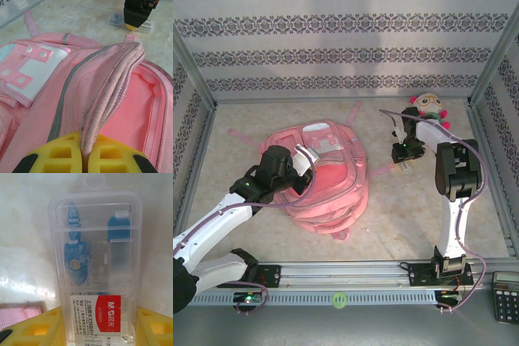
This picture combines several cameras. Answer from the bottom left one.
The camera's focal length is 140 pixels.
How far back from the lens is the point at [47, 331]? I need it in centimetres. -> 6.4
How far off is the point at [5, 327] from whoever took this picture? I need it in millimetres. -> 110
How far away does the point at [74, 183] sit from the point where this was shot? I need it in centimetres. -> 7.4
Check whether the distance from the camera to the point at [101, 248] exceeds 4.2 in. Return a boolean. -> false
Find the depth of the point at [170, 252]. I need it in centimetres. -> 7.8
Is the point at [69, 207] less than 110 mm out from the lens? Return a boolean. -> true
